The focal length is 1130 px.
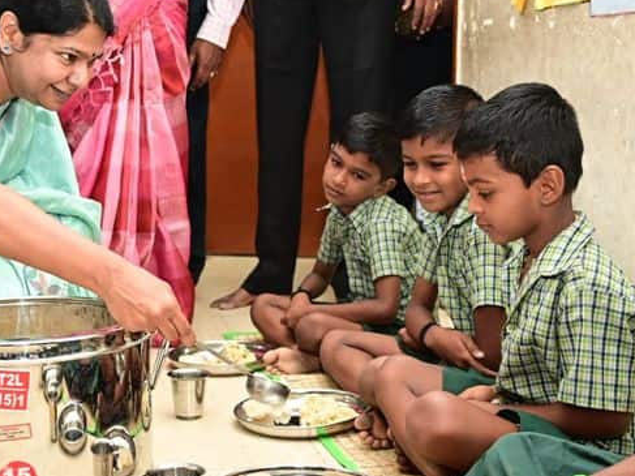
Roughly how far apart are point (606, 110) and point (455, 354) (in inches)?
25.0

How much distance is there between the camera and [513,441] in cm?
155

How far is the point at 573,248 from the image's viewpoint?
1.73 meters

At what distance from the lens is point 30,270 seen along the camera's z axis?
203 cm

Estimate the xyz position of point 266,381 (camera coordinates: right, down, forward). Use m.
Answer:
(-0.10, 0.29, 2.25)

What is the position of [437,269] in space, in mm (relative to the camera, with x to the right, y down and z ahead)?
(247, 64, 2345)

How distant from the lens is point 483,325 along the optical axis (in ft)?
6.71

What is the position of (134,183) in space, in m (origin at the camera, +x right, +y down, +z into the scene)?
(-0.46, -0.14, 2.83)

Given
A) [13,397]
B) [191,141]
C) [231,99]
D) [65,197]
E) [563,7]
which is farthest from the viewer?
[231,99]

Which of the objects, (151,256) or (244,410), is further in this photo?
(151,256)

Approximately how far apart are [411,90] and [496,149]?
1.62m

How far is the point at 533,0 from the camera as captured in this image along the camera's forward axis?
8.89ft

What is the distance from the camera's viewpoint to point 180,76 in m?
2.94

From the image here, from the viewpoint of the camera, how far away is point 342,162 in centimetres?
269

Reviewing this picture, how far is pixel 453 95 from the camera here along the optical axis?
7.84 feet

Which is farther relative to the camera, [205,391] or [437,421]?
[205,391]

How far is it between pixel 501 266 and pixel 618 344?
41cm

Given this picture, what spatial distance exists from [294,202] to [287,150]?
156 mm

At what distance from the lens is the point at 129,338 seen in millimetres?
1654

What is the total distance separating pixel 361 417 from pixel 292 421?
14 centimetres

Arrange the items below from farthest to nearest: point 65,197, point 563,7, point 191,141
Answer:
point 191,141 → point 563,7 → point 65,197

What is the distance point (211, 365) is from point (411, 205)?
111 centimetres

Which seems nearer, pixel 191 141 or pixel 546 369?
pixel 546 369
